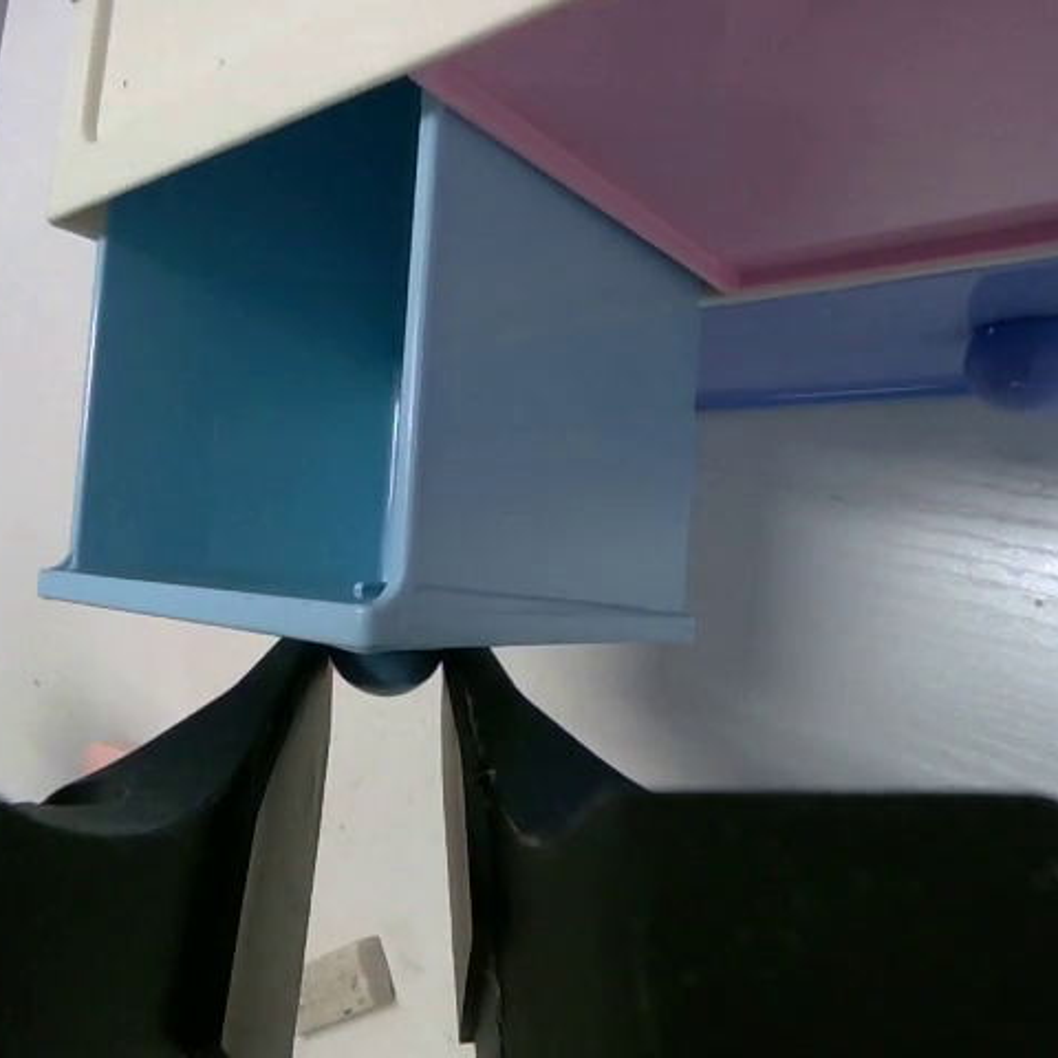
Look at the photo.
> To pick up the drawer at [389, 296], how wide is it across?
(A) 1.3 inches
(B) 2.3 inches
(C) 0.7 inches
B
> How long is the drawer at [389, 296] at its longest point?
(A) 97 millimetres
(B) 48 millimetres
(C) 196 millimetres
A
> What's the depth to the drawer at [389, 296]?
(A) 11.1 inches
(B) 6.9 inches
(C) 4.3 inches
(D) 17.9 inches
B
